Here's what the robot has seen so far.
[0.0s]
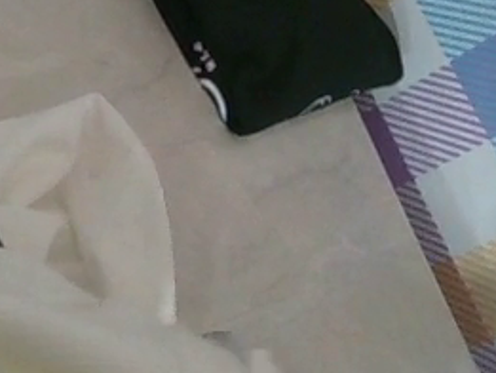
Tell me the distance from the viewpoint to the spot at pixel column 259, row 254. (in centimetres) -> Approximately 53.6 centimeters
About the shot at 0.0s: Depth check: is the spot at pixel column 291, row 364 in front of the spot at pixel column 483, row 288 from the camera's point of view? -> Yes
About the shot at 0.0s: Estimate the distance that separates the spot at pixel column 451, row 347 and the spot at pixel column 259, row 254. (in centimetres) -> Approximately 23.4 centimeters
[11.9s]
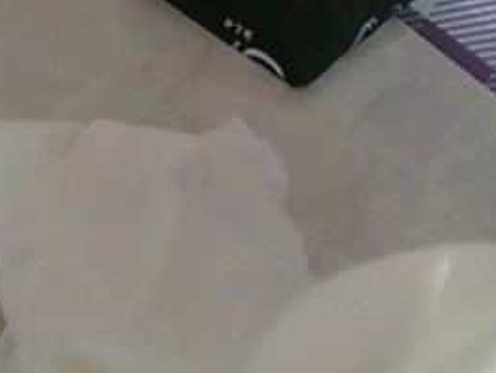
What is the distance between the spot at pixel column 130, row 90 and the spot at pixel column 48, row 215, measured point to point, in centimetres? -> Approximately 15.1 centimeters
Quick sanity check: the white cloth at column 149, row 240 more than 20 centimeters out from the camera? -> Yes
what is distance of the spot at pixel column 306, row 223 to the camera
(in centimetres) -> Approximately 46.1 centimeters
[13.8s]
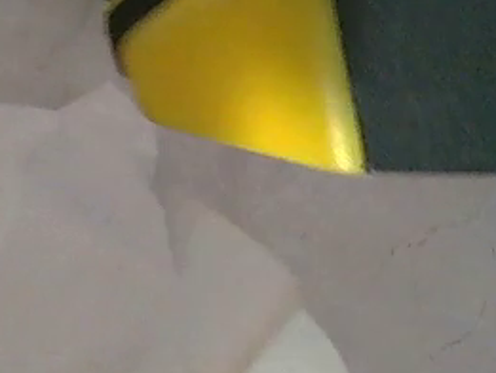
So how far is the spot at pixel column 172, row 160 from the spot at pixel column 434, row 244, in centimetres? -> Approximately 19.0 centimeters
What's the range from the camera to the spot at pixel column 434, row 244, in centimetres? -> Approximately 52.2 centimeters
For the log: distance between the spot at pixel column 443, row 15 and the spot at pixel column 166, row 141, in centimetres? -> Approximately 37.7 centimeters
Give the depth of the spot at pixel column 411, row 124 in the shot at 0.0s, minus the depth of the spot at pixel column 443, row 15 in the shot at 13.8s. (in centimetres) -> 68.6 centimeters
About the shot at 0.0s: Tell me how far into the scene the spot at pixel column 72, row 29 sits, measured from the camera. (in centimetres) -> Approximately 49.9 centimeters
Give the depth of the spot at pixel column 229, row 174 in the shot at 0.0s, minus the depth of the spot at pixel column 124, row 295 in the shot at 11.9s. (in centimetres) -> 20.6 centimeters
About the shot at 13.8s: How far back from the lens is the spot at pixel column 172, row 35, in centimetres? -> Approximately 11.4 centimeters
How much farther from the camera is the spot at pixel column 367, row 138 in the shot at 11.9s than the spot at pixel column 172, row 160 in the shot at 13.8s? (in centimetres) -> 9.0 centimeters
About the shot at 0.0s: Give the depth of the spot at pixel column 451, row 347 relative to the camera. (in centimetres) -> Approximately 67.1 centimeters
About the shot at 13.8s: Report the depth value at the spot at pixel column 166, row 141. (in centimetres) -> Approximately 47.3 centimeters
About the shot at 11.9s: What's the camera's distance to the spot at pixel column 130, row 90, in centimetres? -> Approximately 48.5 centimeters
